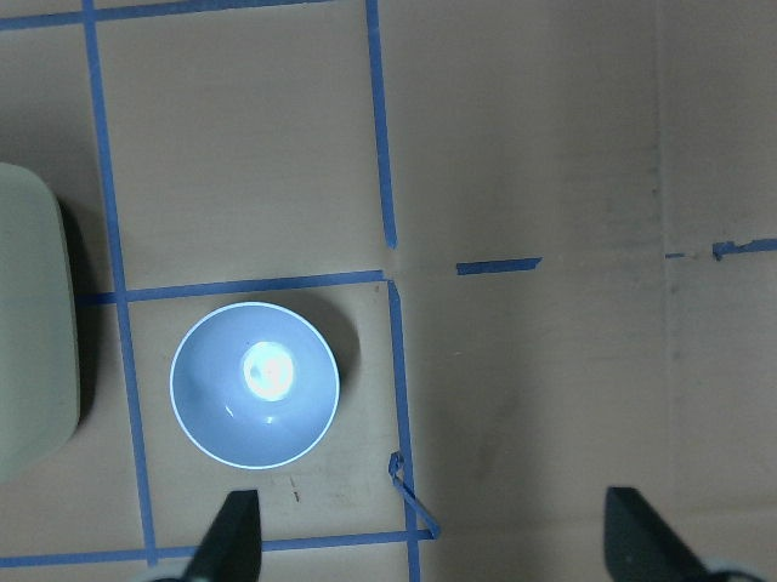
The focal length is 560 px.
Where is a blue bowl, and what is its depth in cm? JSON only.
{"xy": [255, 381], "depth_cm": 50.0}
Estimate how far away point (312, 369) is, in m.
0.491
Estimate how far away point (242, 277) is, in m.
0.495
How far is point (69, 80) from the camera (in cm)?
48.0
